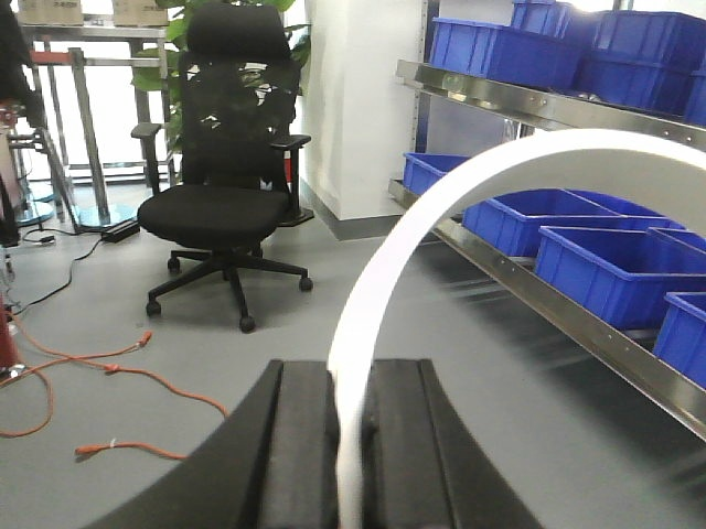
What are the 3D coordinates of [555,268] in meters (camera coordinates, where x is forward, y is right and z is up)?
(1.489, 0.584, -0.084)

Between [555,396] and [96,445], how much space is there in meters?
1.35

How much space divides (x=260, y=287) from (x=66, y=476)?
3.451ft

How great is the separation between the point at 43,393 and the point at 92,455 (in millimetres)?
355

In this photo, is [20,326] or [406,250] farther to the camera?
[20,326]

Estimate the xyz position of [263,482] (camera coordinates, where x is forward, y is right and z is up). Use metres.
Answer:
(0.077, -0.011, -0.034)

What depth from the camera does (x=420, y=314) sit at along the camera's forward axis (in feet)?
7.05

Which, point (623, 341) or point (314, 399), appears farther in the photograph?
point (623, 341)

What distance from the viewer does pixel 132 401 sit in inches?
65.70

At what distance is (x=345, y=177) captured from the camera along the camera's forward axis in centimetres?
261.2

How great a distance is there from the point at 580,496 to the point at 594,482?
0.07 metres

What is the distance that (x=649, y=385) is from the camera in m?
1.21

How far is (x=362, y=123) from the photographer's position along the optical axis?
2509 mm

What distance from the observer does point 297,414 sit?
0.09 meters

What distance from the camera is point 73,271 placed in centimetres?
245.7

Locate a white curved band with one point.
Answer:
[441,196]

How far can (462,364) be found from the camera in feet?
6.04

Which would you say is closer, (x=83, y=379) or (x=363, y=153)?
(x=83, y=379)
